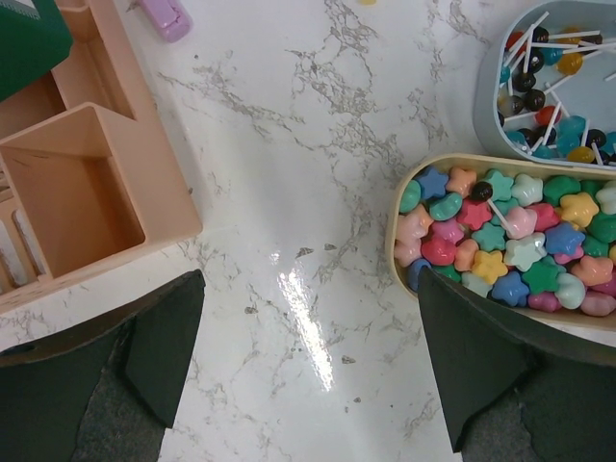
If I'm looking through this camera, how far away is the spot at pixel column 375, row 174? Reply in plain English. From the lens, the spot at pixel column 375, row 174 is about 28.5cm away.
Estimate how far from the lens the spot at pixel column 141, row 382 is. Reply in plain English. The range from the camera to the spot at pixel column 141, row 382 is 9.6cm.
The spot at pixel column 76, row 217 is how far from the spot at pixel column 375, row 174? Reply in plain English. Between the spot at pixel column 375, row 174 and the spot at pixel column 76, row 217, the distance is 21.1cm.
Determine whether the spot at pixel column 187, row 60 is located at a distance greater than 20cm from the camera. Yes
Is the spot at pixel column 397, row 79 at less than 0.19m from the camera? No
